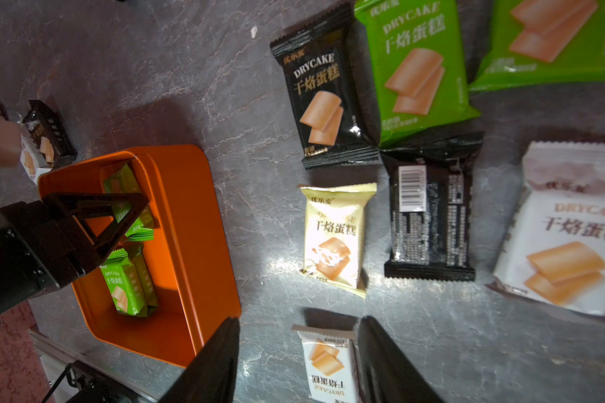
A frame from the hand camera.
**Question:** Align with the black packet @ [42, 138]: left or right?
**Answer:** left

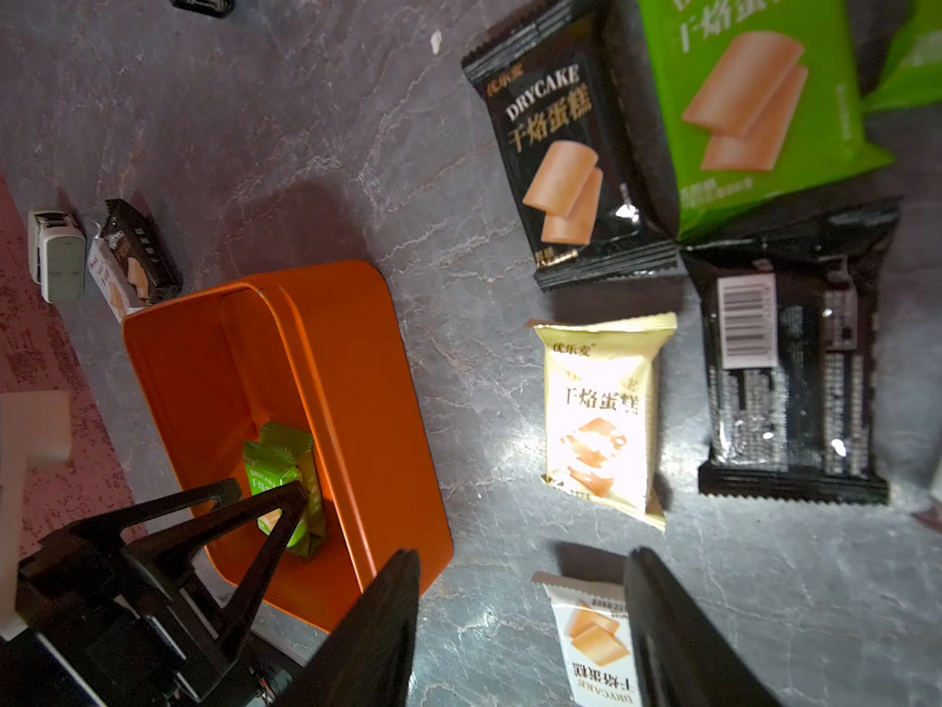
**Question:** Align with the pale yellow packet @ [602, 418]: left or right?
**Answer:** right

